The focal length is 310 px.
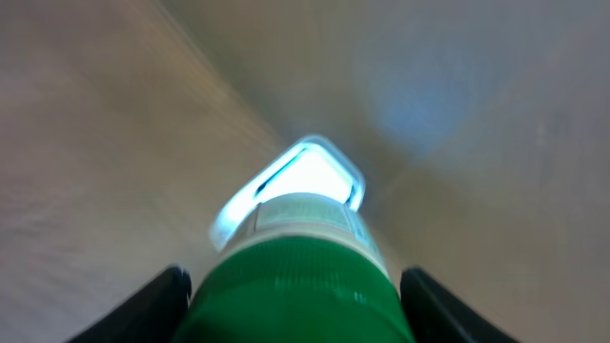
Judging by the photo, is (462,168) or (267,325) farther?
(462,168)

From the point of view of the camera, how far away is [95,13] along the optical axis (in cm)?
43.9

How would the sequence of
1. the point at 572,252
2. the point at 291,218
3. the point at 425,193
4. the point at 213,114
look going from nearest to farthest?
1. the point at 291,218
2. the point at 572,252
3. the point at 425,193
4. the point at 213,114

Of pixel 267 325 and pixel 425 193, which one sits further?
pixel 425 193

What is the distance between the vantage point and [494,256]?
29.3 cm

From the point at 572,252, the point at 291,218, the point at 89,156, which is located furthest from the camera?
the point at 89,156

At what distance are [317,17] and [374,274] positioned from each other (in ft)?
0.910

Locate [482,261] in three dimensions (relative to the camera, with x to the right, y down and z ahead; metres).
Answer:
(0.180, 0.091, 0.306)

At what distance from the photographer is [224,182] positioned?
0.363 m

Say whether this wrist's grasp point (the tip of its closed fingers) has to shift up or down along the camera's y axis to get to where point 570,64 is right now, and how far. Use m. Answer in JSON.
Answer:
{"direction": "up", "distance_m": 0.098}

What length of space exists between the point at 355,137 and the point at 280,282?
28.5cm

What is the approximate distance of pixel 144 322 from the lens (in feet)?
0.204

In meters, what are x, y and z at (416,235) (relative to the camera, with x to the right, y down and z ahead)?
(0.130, 0.075, 0.352)

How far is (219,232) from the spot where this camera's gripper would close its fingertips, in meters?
0.249

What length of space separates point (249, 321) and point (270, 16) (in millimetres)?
345

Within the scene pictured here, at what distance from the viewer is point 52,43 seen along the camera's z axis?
39.3 cm

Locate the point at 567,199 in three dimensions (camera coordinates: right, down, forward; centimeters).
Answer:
(19.3, 2.2, 22.3)

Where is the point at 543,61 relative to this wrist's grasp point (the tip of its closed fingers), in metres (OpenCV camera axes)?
(0.151, -0.103, 0.096)

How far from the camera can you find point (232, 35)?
41.3cm

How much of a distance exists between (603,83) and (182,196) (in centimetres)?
35.6

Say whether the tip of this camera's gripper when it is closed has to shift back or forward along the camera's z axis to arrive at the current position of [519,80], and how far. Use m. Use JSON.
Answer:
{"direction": "forward", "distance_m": 0.111}

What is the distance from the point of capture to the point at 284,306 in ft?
0.220

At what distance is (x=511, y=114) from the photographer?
0.720 feet

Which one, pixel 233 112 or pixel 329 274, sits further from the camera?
pixel 233 112

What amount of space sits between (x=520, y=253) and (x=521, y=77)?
0.160m

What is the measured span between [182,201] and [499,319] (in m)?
0.368

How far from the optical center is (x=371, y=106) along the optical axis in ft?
0.999
